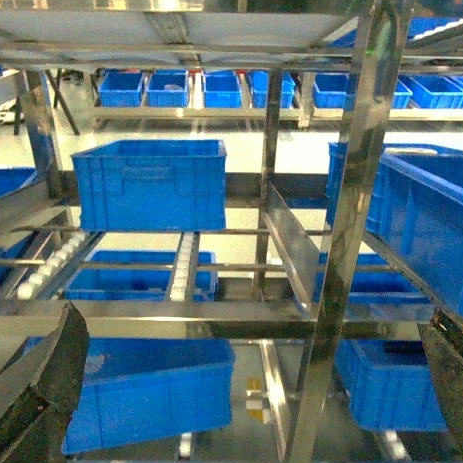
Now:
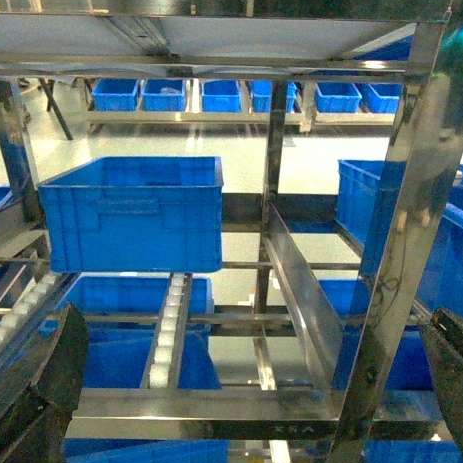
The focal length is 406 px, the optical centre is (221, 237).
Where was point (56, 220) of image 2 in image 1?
[86, 185]
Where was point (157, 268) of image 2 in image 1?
[170, 227]
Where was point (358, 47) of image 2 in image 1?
[328, 36]
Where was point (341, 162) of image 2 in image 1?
[331, 144]
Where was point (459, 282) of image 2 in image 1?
[416, 226]
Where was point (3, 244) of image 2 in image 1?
[31, 215]
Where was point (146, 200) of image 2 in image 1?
[162, 168]
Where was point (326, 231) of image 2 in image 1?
[318, 206]
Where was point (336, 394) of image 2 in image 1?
[314, 305]
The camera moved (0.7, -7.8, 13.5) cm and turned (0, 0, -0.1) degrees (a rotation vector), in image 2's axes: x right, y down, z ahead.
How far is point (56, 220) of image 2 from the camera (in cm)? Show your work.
Match in image 1: (86, 185)
Lens distortion: small
Corrected for the turn = (86, 185) rotated by (0, 0, 0.1) degrees = (86, 185)
Shift in y = 185 - 220 = -35 px
Pixels from centre = 185 - 237 = -52 px
Depth = (focal length * move down - pixels from centre * move ahead) / shift = (406 * (-7.8) - (-52) * 13.5) / (-35) = (-3166.8 - (-702)) / (-35) = -2464.8 / (-35) = 70.4 cm
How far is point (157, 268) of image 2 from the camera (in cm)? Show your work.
Match in image 1: (170, 227)
Lens distortion: small
Corrected for the turn = (170, 227) rotated by (0, 0, 0.1) degrees = (170, 227)
Shift in y = 227 - 268 = -41 px
Pixels from centre = 227 - 237 = -10 px
Depth = (focal length * move down - pixels from centre * move ahead) / shift = (406 * (-7.8) - (-10) * 13.5) / (-41) = (-3166.8 - (-135)) / (-41) = -3031.8 / (-41) = 73.9 cm
